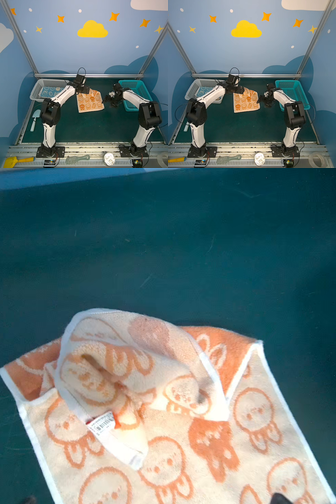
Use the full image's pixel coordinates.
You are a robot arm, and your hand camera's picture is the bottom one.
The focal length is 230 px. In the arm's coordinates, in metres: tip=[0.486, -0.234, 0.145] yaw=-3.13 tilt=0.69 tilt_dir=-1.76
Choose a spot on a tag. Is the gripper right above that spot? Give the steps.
Tag: at (101, 424)
Where the gripper would land: (130, 449)
Error right in the picture ≈ -0.026 m
Error up in the picture ≈ 0.022 m
Picture right, in the arm's axes = (cos(yaw), sin(yaw)) = (cos(-3.13), sin(-3.13)) = (-1.000, -0.012)
Picture up, in the arm's axes = (-sin(yaw), cos(yaw)) = (0.012, -1.000)
Move = error right × picture right + error up × picture up = -0.026 × (-1.000, -0.012) + 0.022 × (0.012, -1.000) = (0.026, -0.022) m
New position = tip + move = (0.486, -0.234) + (0.026, -0.022) = (0.512, -0.256) m
Distance to move = √(0.026² + (-0.022)²) = 0.034 m
Lined up (within 0.02 m)? 0.034 ≥ 0.02, so no
